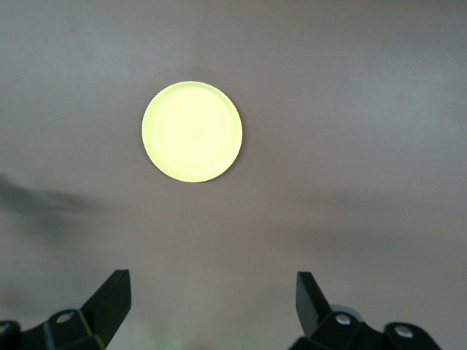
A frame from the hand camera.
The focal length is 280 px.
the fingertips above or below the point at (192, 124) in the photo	below
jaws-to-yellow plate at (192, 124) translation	left by 2.6 inches, up by 4.5 inches, forward by 15.1 inches
